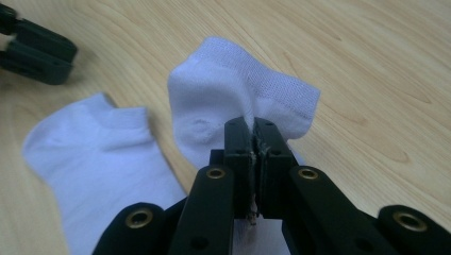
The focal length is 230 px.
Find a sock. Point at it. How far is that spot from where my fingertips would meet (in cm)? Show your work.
Where the fingertips would meet: pixel (243, 145), depth ≈ 11.2 cm
Sock: pixel (93, 154), depth ≈ 17.7 cm
Forward = object depth - fingertip depth = 17.7 - 11.2 = 6.5 cm
Right of the fingertips ≈ -11.0 cm
Down from the fingertips ≈ 1.2 cm
Straight-line distance = √(forward² + right² + down²) = √(6.5² + (-11.0)² + 1.2²) = 12.8 cm
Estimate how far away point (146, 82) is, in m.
0.211
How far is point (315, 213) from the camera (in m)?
0.055
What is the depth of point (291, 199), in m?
0.067
